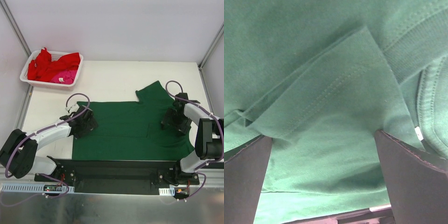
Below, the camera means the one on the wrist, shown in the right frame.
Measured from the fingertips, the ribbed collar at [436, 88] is 95 millimeters away.
